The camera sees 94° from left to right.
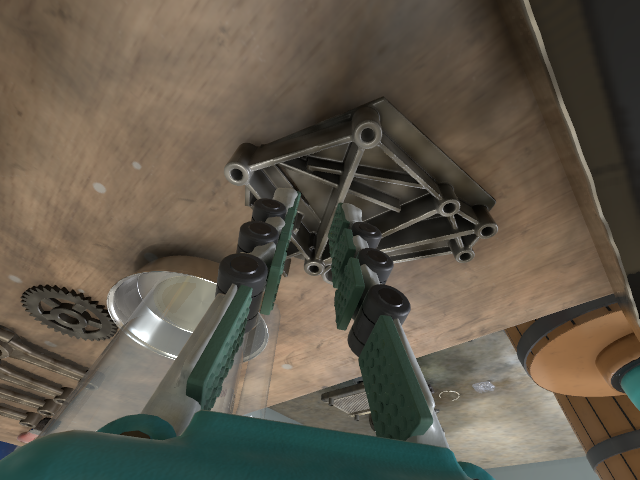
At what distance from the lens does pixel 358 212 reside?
0.508 feet

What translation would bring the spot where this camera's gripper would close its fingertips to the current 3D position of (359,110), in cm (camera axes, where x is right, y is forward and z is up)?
(2.7, 3.1, 7.4)

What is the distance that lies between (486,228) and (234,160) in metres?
0.182

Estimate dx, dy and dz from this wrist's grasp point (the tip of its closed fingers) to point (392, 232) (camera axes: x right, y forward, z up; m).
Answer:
(0.056, 0.068, 0.001)

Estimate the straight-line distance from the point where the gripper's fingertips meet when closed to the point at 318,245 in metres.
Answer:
0.080

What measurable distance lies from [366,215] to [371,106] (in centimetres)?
8.2

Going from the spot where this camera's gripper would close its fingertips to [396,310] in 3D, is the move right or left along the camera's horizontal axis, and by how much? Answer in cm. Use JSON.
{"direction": "right", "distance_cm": 2.7}

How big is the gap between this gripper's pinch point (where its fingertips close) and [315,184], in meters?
0.079

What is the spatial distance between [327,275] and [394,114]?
138 millimetres

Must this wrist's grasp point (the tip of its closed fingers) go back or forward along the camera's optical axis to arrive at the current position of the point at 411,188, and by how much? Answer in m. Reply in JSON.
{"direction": "forward", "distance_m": 0.067}

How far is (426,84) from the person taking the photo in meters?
0.178

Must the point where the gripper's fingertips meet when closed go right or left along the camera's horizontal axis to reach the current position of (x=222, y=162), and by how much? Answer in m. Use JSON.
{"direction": "left", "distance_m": 0.069}

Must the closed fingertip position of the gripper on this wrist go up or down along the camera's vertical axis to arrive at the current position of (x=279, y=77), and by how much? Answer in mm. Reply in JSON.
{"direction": "up", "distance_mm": 94}

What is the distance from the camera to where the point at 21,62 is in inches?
7.24

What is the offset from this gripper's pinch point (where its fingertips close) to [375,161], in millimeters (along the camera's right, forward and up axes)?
(41, 56, 50)

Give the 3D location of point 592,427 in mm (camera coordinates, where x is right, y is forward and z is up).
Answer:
(700, 764, -482)

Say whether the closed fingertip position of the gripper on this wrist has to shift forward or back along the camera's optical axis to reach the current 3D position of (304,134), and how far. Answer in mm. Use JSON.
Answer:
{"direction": "forward", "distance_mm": 46}

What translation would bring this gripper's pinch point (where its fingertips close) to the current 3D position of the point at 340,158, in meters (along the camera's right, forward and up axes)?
(0.017, 0.056, 0.052)

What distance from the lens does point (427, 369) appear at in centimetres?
210.2

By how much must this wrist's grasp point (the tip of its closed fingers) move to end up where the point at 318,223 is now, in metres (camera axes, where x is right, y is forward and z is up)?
(0.002, 0.093, 0.009)
